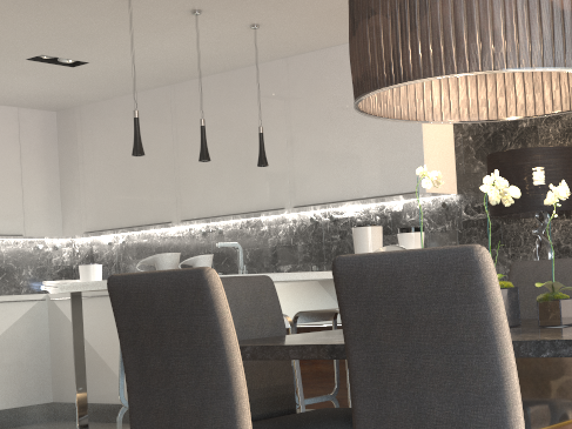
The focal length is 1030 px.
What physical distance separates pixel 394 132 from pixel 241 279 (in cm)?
313

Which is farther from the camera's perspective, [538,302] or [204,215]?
[204,215]

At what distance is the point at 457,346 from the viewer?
1.88m

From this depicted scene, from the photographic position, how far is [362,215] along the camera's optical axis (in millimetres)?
7140

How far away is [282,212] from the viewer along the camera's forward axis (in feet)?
24.3

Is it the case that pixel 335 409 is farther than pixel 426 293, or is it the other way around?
pixel 335 409

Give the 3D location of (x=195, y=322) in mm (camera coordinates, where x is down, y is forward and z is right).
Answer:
(242, 2344, -199)

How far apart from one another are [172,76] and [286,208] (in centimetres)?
135

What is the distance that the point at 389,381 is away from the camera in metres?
2.00

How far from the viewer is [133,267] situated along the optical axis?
877 cm

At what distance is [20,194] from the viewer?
28.3ft

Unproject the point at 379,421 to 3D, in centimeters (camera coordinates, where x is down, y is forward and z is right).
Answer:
(41, 203, 18)

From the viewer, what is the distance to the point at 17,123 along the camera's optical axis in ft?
28.4

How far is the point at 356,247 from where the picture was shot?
645 centimetres

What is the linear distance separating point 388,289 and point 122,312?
2.61 feet

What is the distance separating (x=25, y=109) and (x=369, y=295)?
7156 mm

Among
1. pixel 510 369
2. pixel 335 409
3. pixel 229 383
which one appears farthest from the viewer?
pixel 335 409

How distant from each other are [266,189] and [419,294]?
541cm

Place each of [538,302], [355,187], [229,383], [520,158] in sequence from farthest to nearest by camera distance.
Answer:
1. [355,187]
2. [520,158]
3. [538,302]
4. [229,383]

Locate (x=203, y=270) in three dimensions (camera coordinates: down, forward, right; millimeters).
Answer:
(124, 2304, -176)

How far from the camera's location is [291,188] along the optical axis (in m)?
7.15

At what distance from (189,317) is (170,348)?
0.11 meters

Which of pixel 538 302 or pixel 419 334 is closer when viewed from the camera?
pixel 419 334
